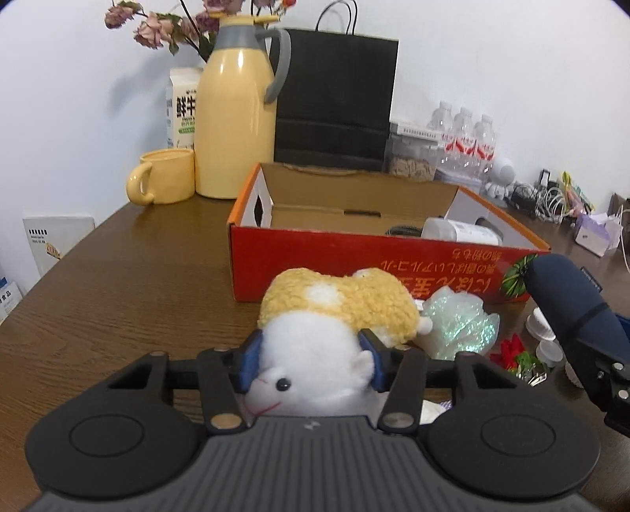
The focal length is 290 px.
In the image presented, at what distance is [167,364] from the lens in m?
0.086

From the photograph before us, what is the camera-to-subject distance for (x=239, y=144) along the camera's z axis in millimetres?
417

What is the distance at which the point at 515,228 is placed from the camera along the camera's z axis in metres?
0.304

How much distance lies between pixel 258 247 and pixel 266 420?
16.3cm

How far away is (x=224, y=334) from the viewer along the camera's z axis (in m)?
0.211

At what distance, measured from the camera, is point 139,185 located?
1.219 feet

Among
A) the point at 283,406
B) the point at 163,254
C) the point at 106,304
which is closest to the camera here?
the point at 283,406

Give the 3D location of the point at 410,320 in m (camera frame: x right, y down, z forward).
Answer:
(0.057, 0.034, 0.166)

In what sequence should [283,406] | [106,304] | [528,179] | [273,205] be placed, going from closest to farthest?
[283,406]
[106,304]
[273,205]
[528,179]

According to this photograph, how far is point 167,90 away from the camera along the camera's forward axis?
0.447m

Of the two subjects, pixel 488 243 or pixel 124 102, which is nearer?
pixel 488 243

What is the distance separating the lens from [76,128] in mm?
581

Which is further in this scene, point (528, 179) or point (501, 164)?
point (528, 179)

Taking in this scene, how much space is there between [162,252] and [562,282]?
38.1 cm

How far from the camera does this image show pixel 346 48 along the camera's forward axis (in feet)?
1.509

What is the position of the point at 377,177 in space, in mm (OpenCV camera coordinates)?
(96, -128, 419)

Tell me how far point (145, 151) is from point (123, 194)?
15.1 cm

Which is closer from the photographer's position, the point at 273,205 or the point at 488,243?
the point at 488,243

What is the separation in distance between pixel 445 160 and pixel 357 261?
55.0cm

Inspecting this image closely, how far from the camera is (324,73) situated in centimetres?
48.9

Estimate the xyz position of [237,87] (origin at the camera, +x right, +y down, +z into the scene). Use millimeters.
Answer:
(-114, -262, 372)

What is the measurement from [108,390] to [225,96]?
431mm

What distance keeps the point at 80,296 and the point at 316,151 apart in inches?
19.26
